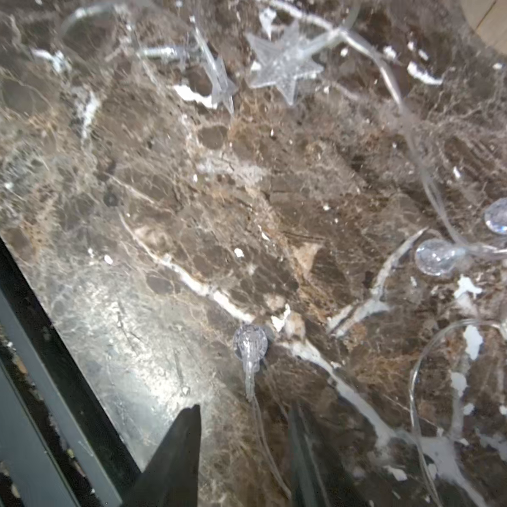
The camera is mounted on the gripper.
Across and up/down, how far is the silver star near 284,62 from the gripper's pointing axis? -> 0.026 m right and 0.112 m up
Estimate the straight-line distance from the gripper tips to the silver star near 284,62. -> about 0.185 m
